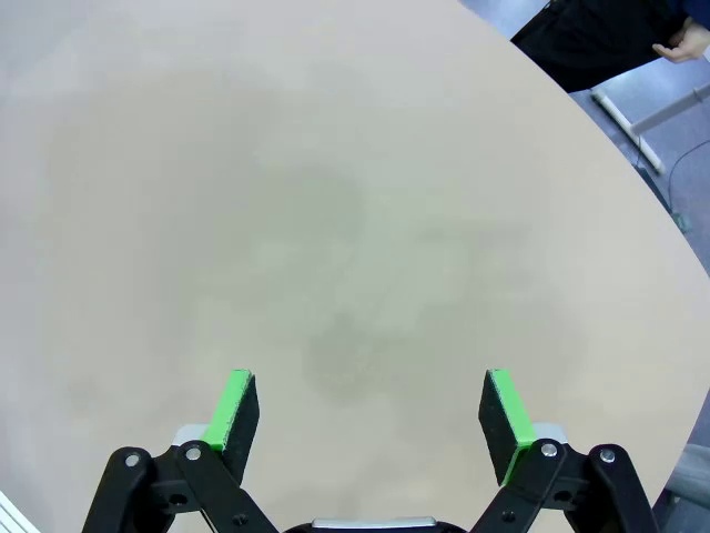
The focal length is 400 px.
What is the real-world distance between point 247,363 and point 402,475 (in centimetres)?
13.1

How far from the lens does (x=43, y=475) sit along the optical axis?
0.679ft

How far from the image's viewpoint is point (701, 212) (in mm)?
1544

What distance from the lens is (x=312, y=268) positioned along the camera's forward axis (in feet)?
0.860

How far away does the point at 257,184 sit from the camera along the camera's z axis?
26.2 centimetres

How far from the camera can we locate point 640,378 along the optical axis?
0.303 m

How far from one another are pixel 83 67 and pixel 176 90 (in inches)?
3.93

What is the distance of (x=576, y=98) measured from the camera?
1.431 m

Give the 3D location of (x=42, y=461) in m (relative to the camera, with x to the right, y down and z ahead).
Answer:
(-0.235, 0.139, 0.209)

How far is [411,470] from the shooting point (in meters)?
0.257

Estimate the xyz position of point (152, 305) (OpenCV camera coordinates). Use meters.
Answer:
(-0.134, 0.020, 0.241)

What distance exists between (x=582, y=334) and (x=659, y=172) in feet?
5.956

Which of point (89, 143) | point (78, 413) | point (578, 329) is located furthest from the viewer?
point (578, 329)

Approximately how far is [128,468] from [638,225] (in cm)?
42.1

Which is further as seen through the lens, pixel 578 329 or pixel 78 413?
pixel 578 329

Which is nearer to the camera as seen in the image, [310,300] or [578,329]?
[310,300]

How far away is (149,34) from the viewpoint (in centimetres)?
26.0

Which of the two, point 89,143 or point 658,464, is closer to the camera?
point 89,143

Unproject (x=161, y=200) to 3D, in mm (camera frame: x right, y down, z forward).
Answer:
(-134, -51, 249)

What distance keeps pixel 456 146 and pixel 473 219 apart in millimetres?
59

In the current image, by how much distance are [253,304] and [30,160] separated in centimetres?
22.1

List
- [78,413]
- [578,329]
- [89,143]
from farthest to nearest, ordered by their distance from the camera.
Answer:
[578,329], [89,143], [78,413]

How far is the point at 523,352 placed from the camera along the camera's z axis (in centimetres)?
28.2
